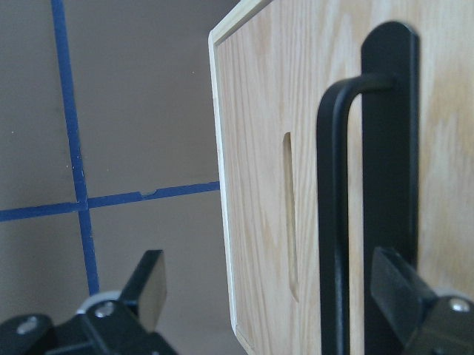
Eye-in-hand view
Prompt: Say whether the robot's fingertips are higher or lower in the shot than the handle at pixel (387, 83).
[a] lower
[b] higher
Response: [a] lower

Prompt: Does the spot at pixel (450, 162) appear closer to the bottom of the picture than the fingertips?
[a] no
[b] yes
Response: [a] no

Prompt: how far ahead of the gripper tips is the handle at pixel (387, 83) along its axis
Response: 0.3 inches.

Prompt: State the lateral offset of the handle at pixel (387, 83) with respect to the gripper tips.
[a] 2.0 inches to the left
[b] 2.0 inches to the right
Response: [b] 2.0 inches to the right

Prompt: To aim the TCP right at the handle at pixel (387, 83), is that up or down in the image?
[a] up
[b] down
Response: [a] up

